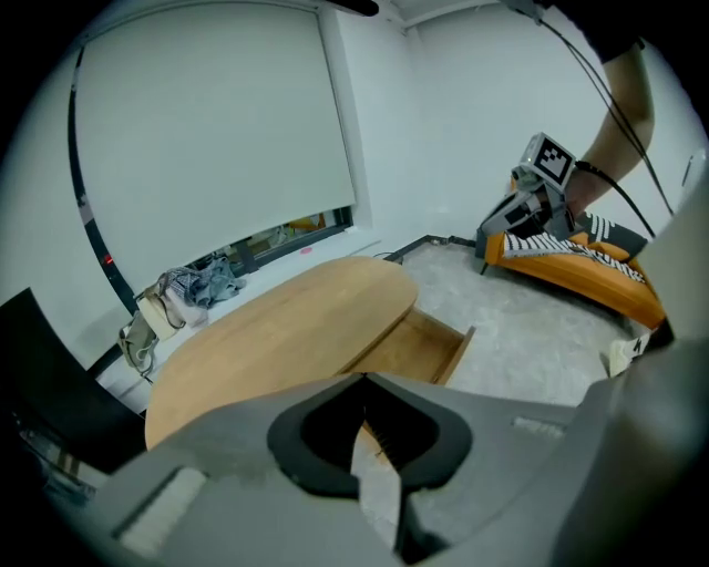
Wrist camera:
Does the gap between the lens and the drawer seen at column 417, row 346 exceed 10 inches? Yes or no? Yes
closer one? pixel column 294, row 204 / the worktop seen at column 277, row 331 The worktop seen at column 277, row 331
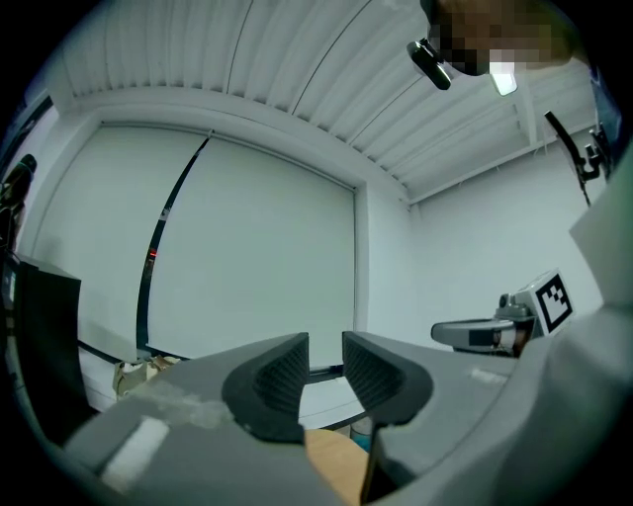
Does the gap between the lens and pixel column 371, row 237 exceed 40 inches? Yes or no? Yes
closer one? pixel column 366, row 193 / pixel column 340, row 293 Pixel column 340, row 293
